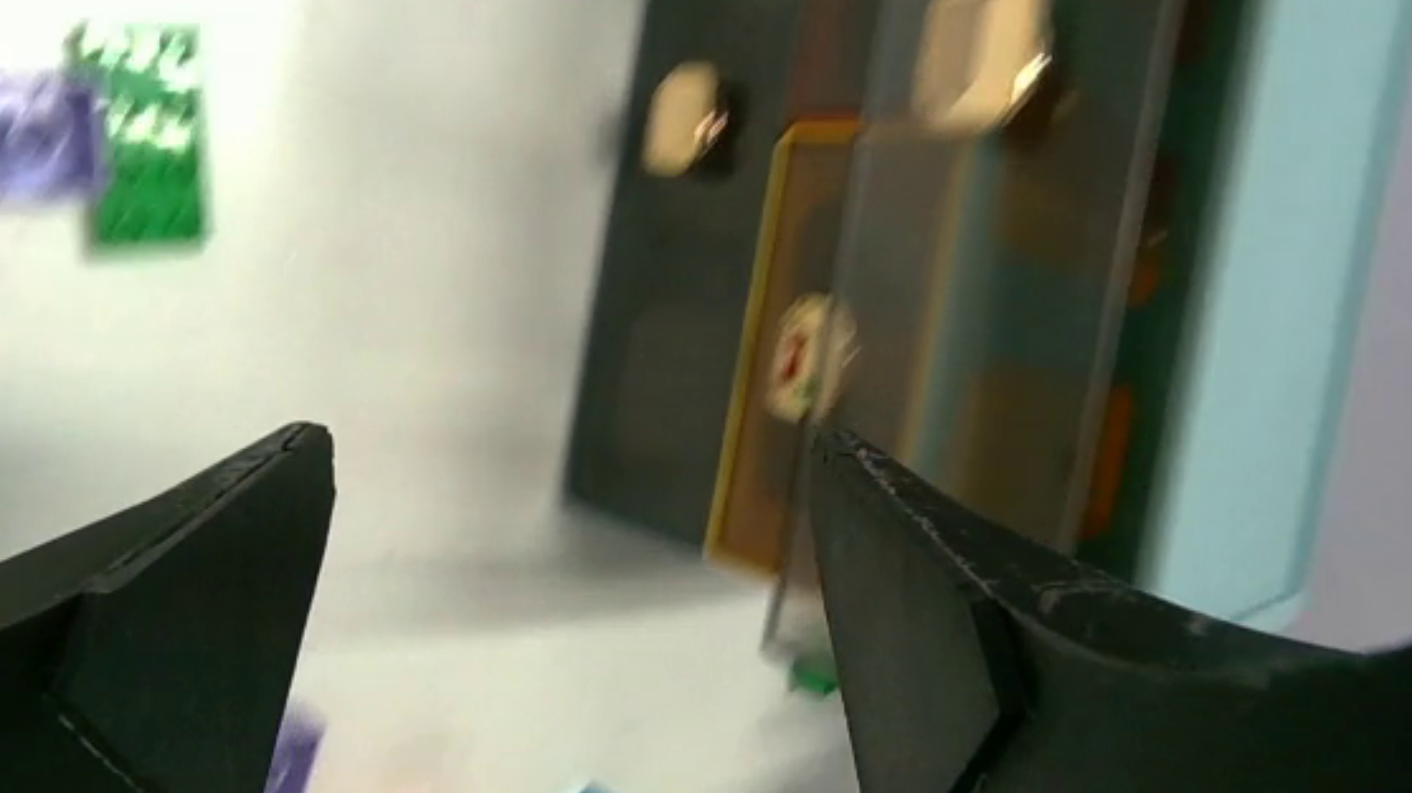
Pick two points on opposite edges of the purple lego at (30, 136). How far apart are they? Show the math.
Real size ≈ 3.2 cm
Edges: (30, 74), (30, 198)
Apparent size = 198 − 74 = 124 px
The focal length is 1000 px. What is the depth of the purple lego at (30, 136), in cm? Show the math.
Depth = focal length × real size ÷ apparent size = 1000 × 3.2 ÷ 124 = 25.8 cm
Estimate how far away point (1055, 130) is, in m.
0.29
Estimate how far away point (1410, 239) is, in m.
0.75
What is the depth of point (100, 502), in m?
0.30
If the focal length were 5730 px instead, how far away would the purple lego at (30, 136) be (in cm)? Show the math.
Depth = focal length × real size ÷ apparent size = 5730 × 3.2 ÷ 124 = 147.9 cm
